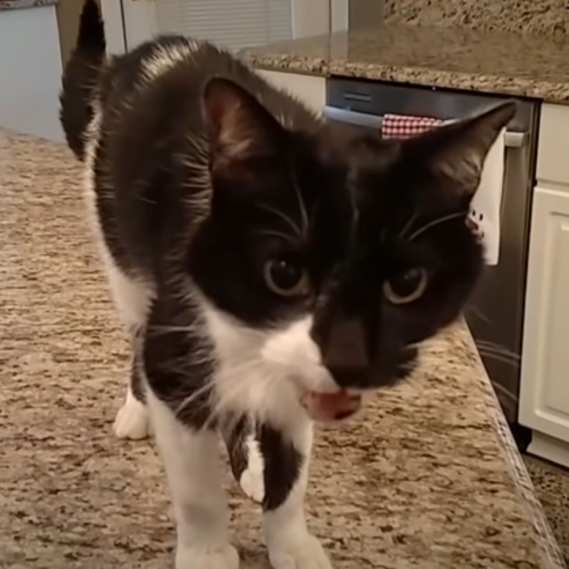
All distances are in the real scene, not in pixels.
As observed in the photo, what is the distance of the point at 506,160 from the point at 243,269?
5.59 ft

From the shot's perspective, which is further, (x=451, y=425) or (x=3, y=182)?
(x=3, y=182)

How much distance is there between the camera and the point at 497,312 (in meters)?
2.46

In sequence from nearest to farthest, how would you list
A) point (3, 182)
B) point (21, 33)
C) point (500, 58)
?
point (3, 182), point (500, 58), point (21, 33)

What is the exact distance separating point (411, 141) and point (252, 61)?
2055 mm

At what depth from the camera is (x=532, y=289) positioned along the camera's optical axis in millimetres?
2365

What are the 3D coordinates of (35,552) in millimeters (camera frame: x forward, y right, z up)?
(727, -200, -215)

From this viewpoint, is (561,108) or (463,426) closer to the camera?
(463,426)

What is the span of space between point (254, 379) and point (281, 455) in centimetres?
10

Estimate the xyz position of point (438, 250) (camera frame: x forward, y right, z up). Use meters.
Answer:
(0.71, 0.12, 0.03)

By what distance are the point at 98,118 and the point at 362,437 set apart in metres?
0.51

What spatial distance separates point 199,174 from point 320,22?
3.05 metres

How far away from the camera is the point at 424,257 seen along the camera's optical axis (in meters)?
0.69

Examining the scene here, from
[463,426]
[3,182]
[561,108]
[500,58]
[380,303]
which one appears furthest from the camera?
[500,58]

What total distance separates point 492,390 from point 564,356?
1.49 m

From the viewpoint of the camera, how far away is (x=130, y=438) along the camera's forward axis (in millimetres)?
889

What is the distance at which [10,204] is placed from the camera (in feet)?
4.84

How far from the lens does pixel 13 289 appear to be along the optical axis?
1186 millimetres

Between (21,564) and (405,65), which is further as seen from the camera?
(405,65)

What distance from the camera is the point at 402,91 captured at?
7.79 feet

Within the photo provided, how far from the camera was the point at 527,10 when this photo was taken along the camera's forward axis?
290 cm

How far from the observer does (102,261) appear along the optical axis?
1.17 meters

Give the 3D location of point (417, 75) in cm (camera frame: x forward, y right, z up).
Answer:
(231, 34, 53)
